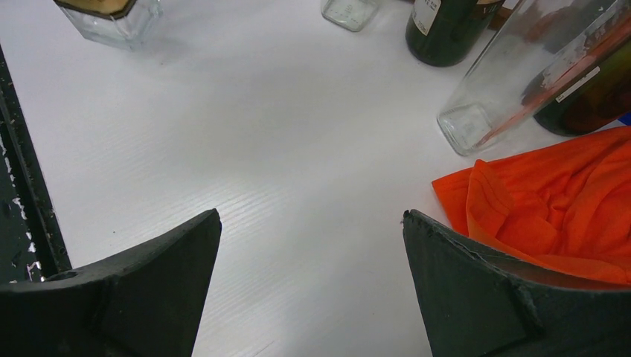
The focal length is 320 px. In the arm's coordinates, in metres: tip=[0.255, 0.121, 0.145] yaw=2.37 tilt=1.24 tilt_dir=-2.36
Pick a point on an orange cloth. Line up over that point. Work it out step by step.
Orange cloth: at (537, 202)
Going straight down, the gripper lands at: (306, 253)
Offset right in the picture ≈ 0.196 m
Offset up in the picture ≈ 0.039 m
Picture right, in the arm's axes = (cos(yaw), sin(yaw)) = (cos(2.37), sin(2.37)) = (-0.717, 0.697)
Picture up, in the arm's axes = (-sin(yaw), cos(yaw)) = (-0.697, -0.717)
Move = offset right × picture right + offset up × picture up = 0.196 × (-0.717, 0.697) + 0.039 × (-0.697, -0.717) = (-0.168, 0.109) m
Target = tip + move = (0.255, 0.121) + (-0.168, 0.109) = (0.087, 0.230) m
Distance to move = √((-0.168)² + 0.109²) = 0.200 m
Lined up before moving (within 0.02 m)? 0.200 ≥ 0.02, so no
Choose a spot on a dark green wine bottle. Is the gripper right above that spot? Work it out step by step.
Dark green wine bottle: at (448, 22)
Going straight down, the gripper lands at: (306, 253)
Offset right in the picture ≈ 0.126 m
Offset up in the picture ≈ 0.196 m
Picture right, in the arm's axes = (cos(yaw), sin(yaw)) = (cos(2.37), sin(2.37)) = (-0.717, 0.697)
Picture up, in the arm's axes = (-sin(yaw), cos(yaw)) = (-0.697, -0.717)
Move = offset right × picture right + offset up × picture up = 0.126 × (-0.717, 0.697) + 0.196 × (-0.697, -0.717) = (-0.227, -0.053) m
Target = tip + move = (0.255, 0.121) + (-0.227, -0.053) = (0.028, 0.068) m
Distance to move = √((-0.227)² + (-0.053)²) = 0.233 m
Lined up (within 0.02 m)? 0.233 ≥ 0.02, so no
